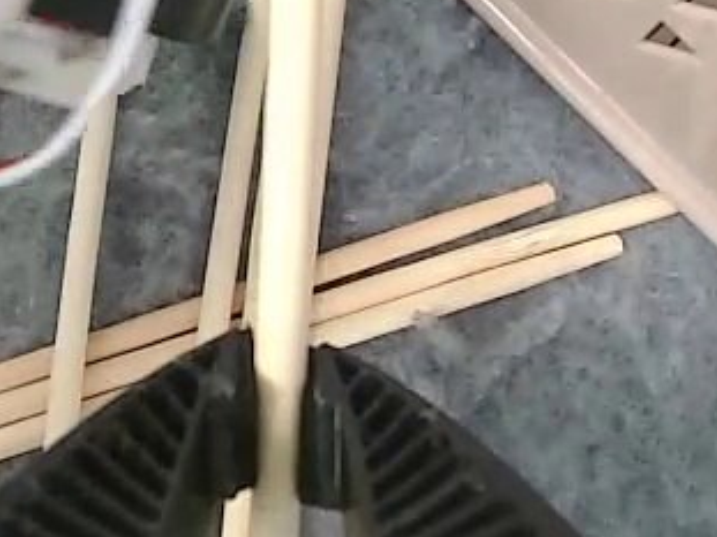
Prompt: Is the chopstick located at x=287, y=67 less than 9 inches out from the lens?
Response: yes

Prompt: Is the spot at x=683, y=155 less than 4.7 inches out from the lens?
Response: no

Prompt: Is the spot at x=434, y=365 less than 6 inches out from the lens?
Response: no

